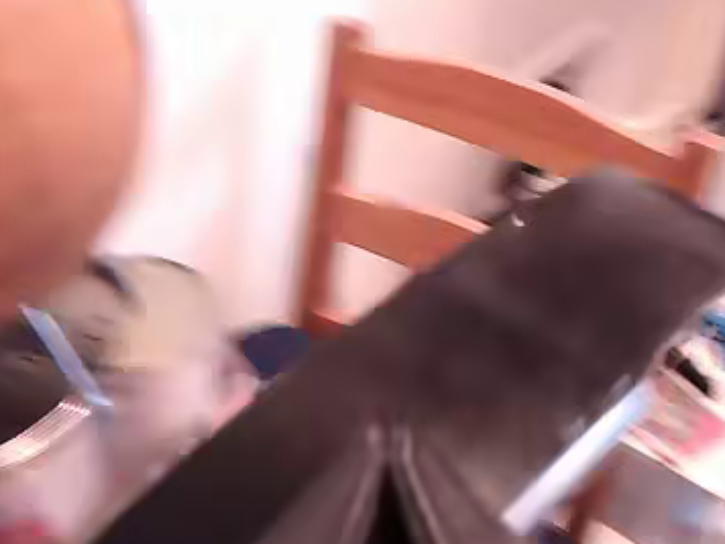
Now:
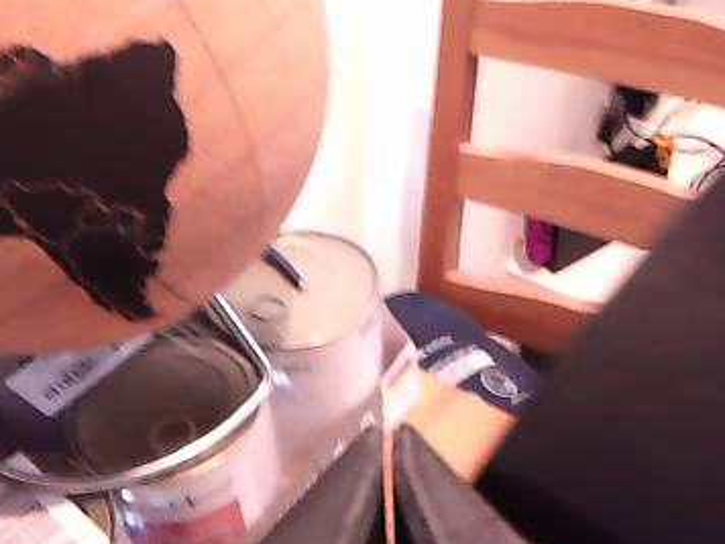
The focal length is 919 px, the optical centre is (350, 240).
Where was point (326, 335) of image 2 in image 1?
[155, 358]
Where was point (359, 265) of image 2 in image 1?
[196, 295]
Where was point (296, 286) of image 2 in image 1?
[133, 308]
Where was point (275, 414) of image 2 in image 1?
[100, 432]
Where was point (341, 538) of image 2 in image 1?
on the gripper
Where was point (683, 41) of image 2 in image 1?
[534, 109]
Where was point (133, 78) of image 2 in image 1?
out of view
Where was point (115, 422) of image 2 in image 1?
out of view
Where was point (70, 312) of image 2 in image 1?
out of view
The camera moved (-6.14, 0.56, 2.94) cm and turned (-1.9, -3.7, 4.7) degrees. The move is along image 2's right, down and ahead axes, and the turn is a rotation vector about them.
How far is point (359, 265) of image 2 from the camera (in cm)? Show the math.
Match in image 1: (196, 295)
Lens distortion: small
Corrected for the turn = (196, 295) rotated by (1.9, 3.7, -4.7) degrees = (260, 274)
Shift in x = 260 - 359 = -99 px
Pixels from centre = 260 - 350 = -90 px
Depth = (focal length * move right - pixels from centre * move ahead) / shift = (919 * (-6.14) - (-90) * 2.94) / (-99) = (-5642.66 - (-264.6)) / (-99) = -5378.06 / (-99) = 54.3 cm
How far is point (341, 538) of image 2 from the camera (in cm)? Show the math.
Match in image 1: it moves with the camera, so can't triangulate
Depth by eye ≈ 9.7 cm
